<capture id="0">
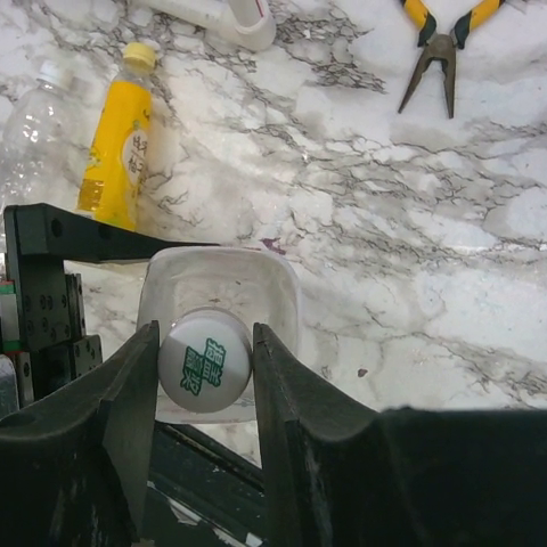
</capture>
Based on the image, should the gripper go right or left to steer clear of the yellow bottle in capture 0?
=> right
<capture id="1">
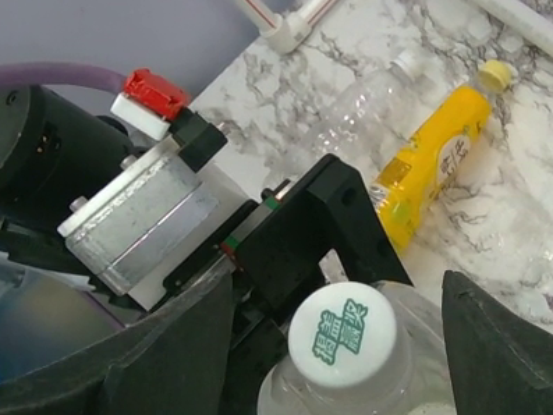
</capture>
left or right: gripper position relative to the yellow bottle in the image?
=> left
